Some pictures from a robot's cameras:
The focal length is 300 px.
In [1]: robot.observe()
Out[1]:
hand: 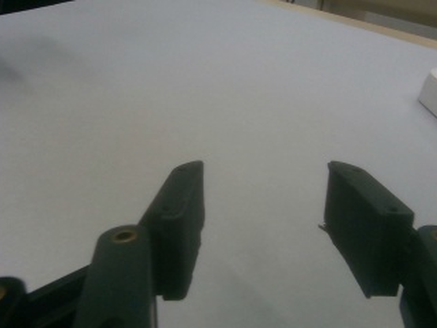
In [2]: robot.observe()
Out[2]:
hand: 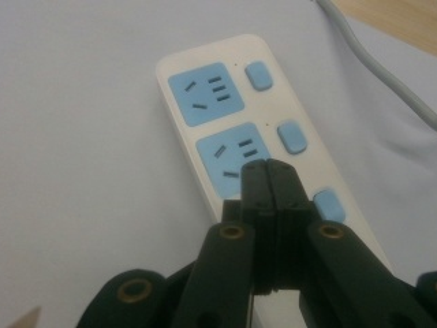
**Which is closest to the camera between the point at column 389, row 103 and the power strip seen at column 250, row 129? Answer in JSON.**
{"estimate": "power strip seen at column 250, row 129"}

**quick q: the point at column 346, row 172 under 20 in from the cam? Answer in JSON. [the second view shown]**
{"estimate": true}

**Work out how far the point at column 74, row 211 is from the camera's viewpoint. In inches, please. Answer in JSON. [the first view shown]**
{"estimate_in": 7.4}

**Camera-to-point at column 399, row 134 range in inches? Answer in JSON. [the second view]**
{"estimate_in": 7.8}

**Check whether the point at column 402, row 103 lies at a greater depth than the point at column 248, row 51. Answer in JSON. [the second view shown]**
{"estimate": true}

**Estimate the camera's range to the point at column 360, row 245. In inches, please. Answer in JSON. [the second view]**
{"estimate_in": 2.5}

